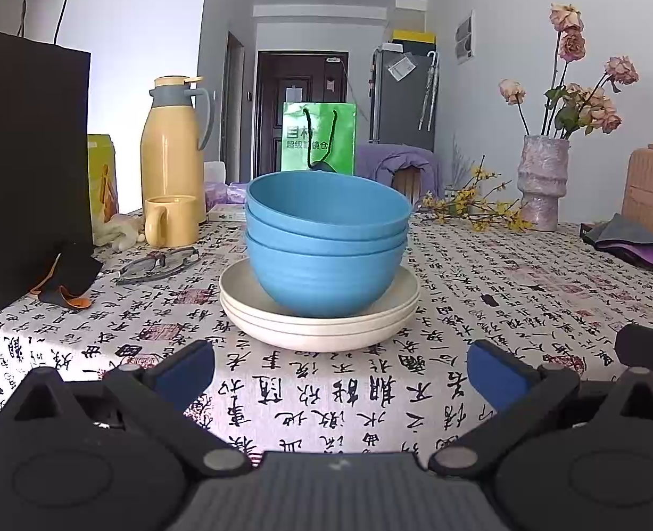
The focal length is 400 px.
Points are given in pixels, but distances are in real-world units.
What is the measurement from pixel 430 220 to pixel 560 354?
667 millimetres

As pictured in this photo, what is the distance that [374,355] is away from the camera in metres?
0.336

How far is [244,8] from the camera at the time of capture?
12.370ft

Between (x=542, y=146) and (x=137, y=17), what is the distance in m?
3.254

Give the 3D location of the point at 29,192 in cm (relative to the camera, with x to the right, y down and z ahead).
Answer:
(-38.2, -8.8, 39.8)

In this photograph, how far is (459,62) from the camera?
99.84 inches

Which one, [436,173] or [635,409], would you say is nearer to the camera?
[635,409]

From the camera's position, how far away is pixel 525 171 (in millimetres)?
897

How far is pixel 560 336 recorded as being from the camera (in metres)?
0.363

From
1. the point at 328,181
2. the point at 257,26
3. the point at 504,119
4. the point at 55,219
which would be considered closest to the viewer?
the point at 328,181

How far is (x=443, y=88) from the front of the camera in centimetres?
300.7

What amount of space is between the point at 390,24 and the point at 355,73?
0.920 metres

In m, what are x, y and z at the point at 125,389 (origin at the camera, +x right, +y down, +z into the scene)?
(-0.047, 0.029, 0.082)

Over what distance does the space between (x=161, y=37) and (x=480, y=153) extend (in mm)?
2597

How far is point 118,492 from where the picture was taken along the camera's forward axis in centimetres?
4.8

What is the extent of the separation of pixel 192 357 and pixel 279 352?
22.0 cm

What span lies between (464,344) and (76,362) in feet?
1.178

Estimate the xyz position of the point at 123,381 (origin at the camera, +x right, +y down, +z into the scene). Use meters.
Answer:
(-0.050, 0.029, 0.086)

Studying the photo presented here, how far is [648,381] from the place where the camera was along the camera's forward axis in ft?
0.230

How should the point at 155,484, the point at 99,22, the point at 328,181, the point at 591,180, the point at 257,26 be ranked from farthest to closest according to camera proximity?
the point at 257,26
the point at 99,22
the point at 591,180
the point at 328,181
the point at 155,484

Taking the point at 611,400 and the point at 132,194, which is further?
the point at 132,194

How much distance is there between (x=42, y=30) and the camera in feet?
8.298
